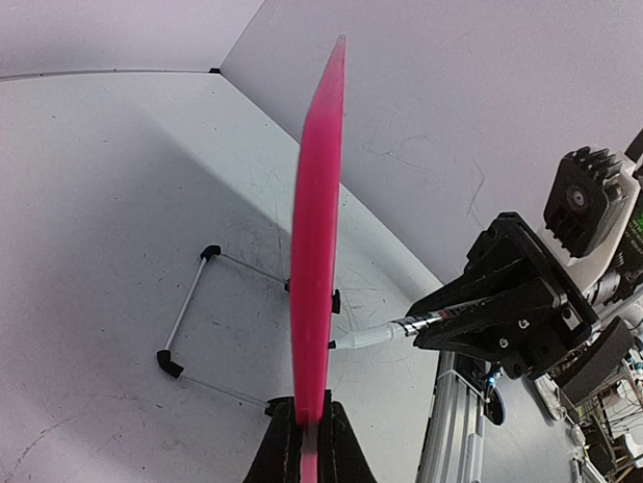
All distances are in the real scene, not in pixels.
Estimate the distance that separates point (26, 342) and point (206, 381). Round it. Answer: Roughly 15 cm in a straight line.
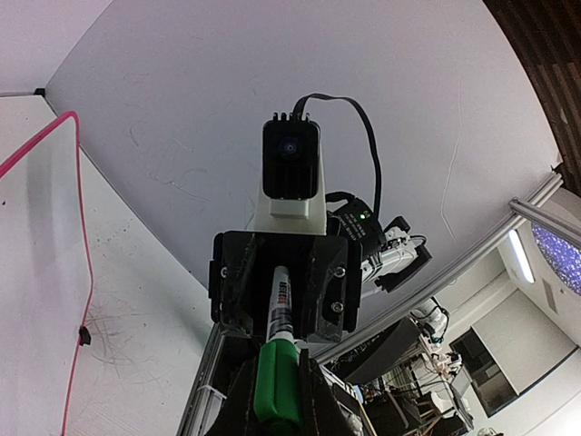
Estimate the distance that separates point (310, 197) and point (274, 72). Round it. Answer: Roughly 49 cm in a straight line.
